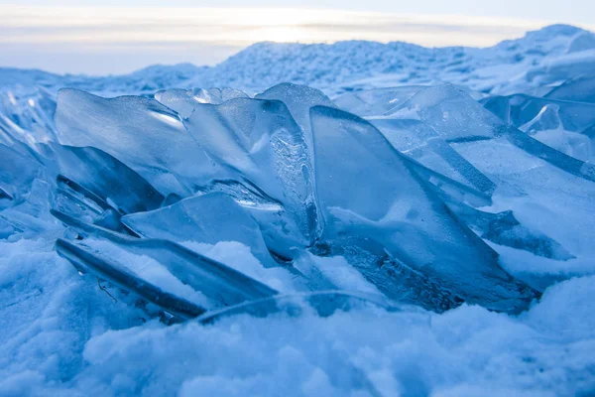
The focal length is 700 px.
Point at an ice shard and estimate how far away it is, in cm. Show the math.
Position in the image: (401, 214)
Edge pixels: (311, 117), (520, 310)
Span in pixels = sqrt((520 - 311)^2 + (310 - 117)^2) = 284 px
Physical span ≈ 52.0 cm
Depth = focal length * physical span / span in pixels = 700 * 52.0 / 284 = 128.2 cm
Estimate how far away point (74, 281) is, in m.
1.249
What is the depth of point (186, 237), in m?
1.344
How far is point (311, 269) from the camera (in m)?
1.237
